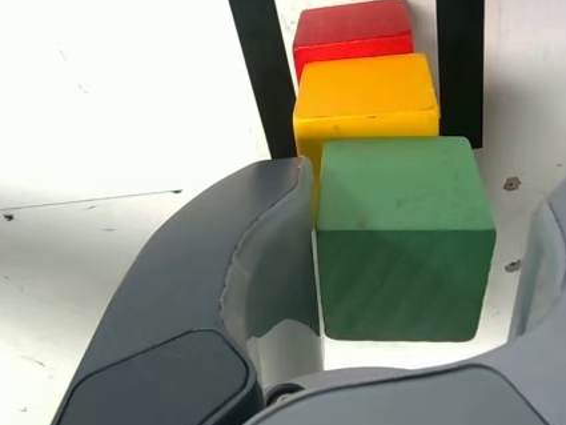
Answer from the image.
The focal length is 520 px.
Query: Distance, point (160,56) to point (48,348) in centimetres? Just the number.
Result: 24.7
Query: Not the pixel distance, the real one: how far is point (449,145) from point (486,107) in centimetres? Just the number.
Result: 10.5
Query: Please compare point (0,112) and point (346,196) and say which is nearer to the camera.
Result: point (346,196)
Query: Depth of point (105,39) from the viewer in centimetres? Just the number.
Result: 22.2
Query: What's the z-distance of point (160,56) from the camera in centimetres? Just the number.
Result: 22.3
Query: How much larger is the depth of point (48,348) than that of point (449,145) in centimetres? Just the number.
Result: 24.1
